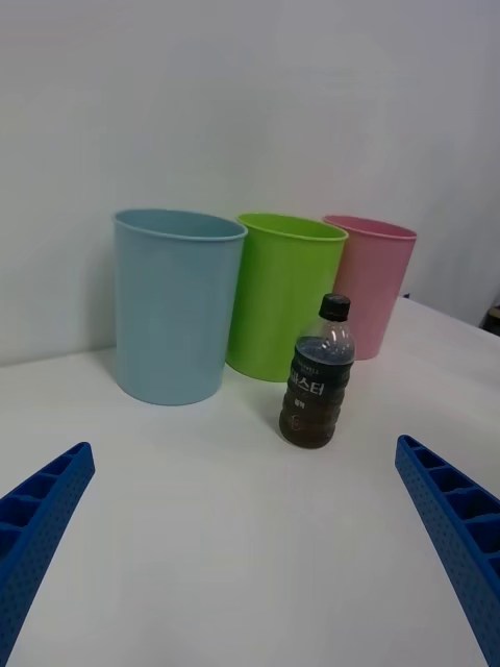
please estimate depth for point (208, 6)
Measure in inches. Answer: 19in.
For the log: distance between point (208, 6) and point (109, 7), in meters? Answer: 0.12m.
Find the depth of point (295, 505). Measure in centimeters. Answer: 38cm.
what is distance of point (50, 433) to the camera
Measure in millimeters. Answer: 424mm.
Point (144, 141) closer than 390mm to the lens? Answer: No.
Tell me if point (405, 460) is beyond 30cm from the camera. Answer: No.
